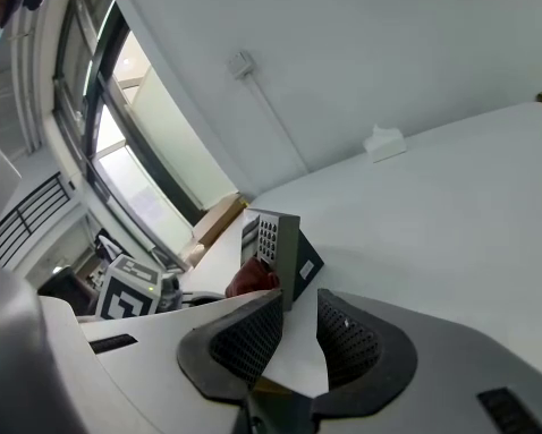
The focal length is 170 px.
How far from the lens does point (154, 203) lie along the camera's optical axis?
8.974 ft

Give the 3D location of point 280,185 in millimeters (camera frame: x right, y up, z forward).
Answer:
(44, 149, 790)

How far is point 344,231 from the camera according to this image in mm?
280

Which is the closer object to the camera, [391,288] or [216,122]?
[391,288]

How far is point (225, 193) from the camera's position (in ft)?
4.88

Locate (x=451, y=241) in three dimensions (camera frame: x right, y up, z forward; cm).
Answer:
(21.1, -3.4, 13.6)

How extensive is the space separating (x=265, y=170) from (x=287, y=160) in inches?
4.76

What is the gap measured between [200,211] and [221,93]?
1305mm

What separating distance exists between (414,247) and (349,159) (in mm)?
462

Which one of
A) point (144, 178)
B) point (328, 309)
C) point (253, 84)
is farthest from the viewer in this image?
point (144, 178)

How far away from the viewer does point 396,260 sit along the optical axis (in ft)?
0.58

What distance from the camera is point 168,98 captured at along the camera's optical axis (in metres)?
1.10

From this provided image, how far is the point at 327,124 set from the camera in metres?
0.55

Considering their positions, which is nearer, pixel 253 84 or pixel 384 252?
pixel 384 252

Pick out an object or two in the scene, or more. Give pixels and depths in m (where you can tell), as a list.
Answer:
- tall window [116,107]
- cloth [251,278]: 0.213 m

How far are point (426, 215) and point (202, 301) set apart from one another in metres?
0.36

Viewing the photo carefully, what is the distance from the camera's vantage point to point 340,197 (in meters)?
0.38

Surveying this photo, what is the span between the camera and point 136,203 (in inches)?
101.73
